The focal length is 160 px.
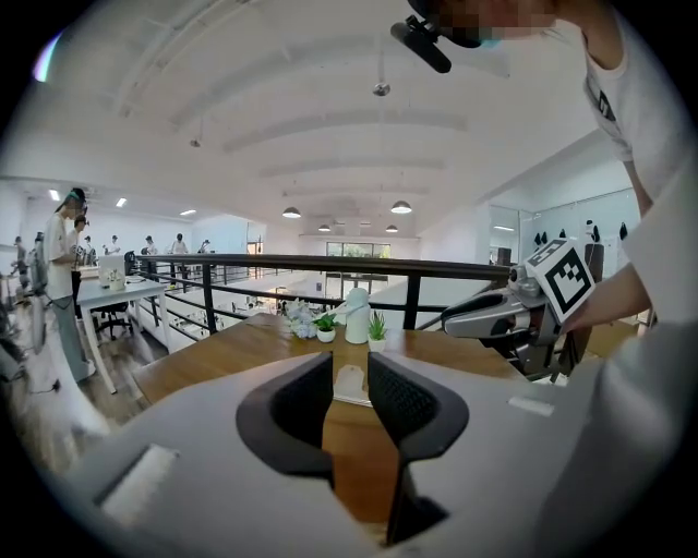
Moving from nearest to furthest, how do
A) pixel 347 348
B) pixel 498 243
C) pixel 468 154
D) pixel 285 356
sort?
1. pixel 285 356
2. pixel 347 348
3. pixel 468 154
4. pixel 498 243

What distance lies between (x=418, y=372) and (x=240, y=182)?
5.206 metres

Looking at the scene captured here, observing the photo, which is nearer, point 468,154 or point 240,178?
point 468,154

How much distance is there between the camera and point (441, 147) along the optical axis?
2745 mm

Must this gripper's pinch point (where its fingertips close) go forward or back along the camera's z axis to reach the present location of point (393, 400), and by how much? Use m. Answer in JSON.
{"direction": "back", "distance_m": 0.027}

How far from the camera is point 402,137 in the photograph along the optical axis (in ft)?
8.861

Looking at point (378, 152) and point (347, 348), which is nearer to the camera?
point (347, 348)

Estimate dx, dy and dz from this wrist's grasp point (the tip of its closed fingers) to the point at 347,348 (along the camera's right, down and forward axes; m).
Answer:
(-0.022, 0.173, 0.393)

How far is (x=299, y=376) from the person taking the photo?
78 mm

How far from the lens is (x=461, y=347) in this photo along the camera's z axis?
19.37 inches

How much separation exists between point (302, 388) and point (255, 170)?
542.9 cm

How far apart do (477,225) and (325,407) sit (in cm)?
401.0

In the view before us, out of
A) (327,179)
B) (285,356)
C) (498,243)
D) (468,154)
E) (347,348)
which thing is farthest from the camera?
(327,179)

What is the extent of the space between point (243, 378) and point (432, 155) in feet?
14.754

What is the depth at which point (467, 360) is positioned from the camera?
1.361 feet

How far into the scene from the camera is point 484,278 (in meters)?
0.687

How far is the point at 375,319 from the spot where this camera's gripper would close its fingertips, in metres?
0.399

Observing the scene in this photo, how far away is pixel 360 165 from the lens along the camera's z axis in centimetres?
367.4

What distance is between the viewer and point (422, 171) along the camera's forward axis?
362.3 centimetres

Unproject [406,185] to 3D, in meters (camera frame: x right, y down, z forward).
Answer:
(1.539, -2.603, 4.217)

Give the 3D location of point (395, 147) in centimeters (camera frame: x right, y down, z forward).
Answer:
(94.6, -283.6, 300.1)

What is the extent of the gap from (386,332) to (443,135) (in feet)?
12.778

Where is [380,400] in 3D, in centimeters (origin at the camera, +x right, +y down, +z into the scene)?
(1.9, 8.2, 9.4)

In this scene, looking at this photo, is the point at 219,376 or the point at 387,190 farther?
the point at 387,190

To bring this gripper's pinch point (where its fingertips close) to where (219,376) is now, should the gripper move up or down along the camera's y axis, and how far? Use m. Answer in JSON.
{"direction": "down", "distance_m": 0.184}

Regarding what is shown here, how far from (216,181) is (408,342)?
15.533 ft

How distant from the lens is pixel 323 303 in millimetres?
833
